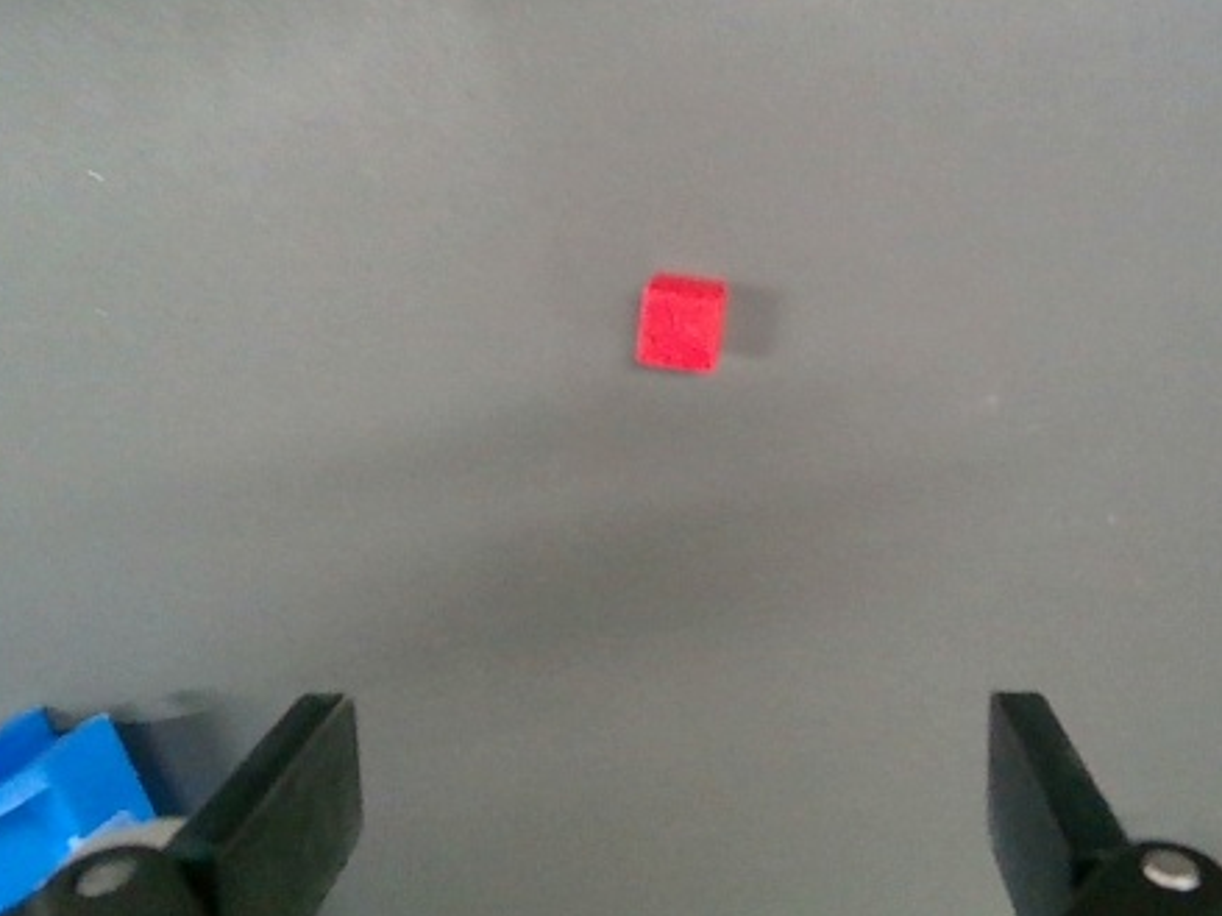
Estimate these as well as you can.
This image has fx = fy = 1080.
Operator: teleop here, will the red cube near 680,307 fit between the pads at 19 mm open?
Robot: no
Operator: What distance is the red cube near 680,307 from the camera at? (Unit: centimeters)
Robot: 49.6 cm
